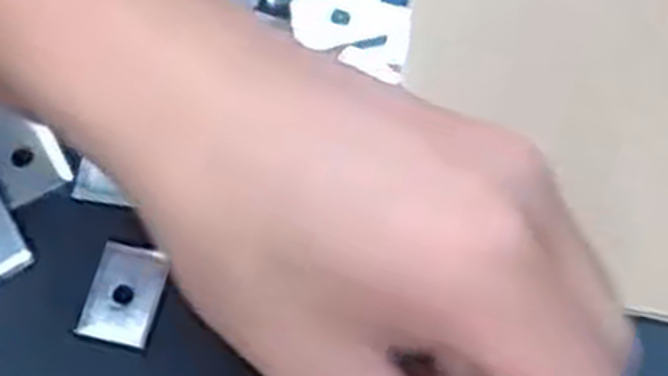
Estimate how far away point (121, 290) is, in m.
0.353
